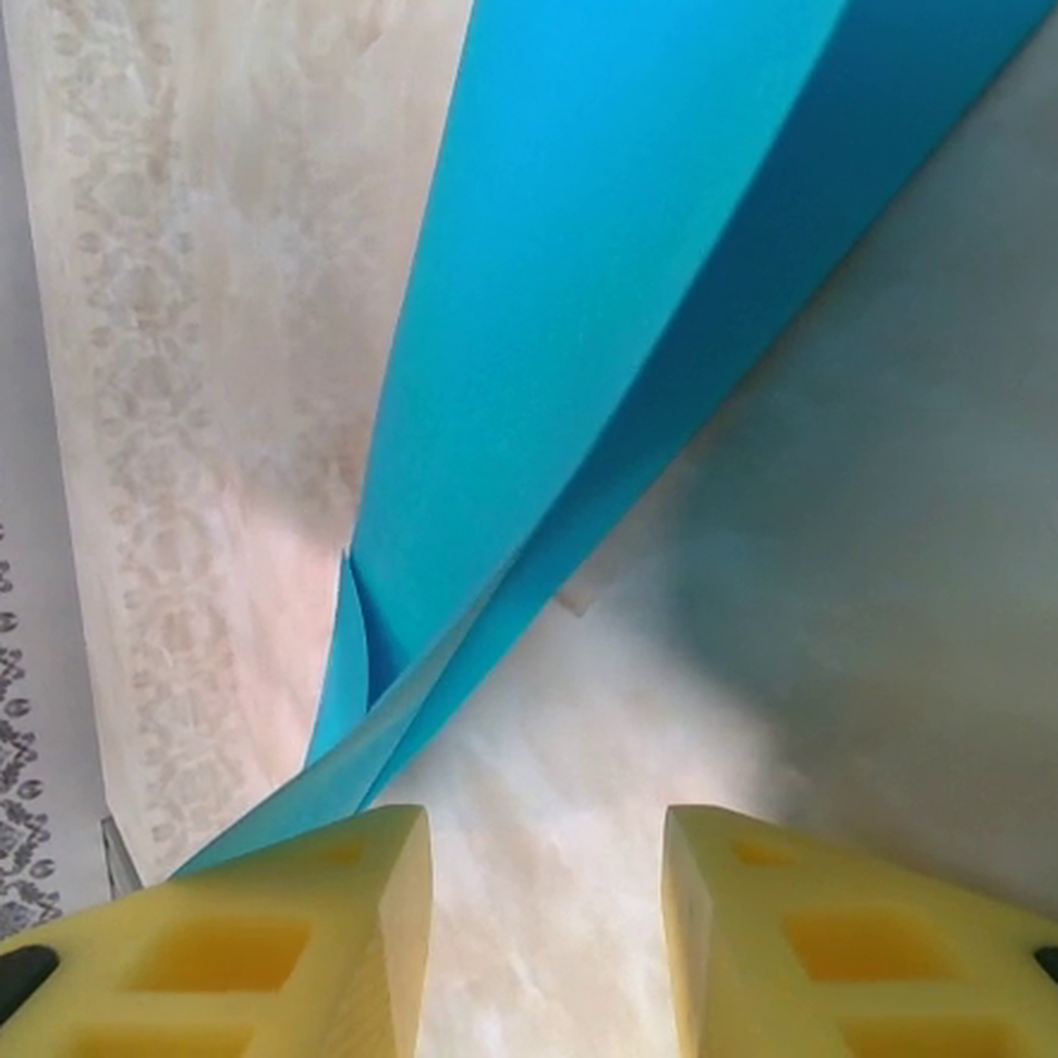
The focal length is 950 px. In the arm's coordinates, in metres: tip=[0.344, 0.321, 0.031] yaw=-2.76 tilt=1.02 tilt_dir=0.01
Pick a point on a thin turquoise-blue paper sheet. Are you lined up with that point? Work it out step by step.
Thin turquoise-blue paper sheet: pixel (700, 94)
Going straight down, the gripper lands at: (708, 795)
Offset right in the image: about 0.007 m
Offset up in the image: about 0.071 m
Image right, in the arm's axes = (cos(yaw), sin(yaw)) = (cos(-2.76), sin(-2.76)) = (-0.928, -0.372)
Image up, in the arm's axes = (-sin(yaw), cos(yaw)) = (0.372, -0.928)
Move = offset right * image right + offset up * image up = 0.007 * (-0.928, -0.372) + 0.071 * (0.372, -0.928) = (0.020, -0.068) m
Goal = tip + move = (0.344, 0.321) + (0.020, -0.068) = (0.364, 0.253) m
Length of the move = sqrt(0.020^2 + (-0.068)^2) = 0.071 m
Lined up (within 0.02 m)? 0.071 >= 0.02, so no
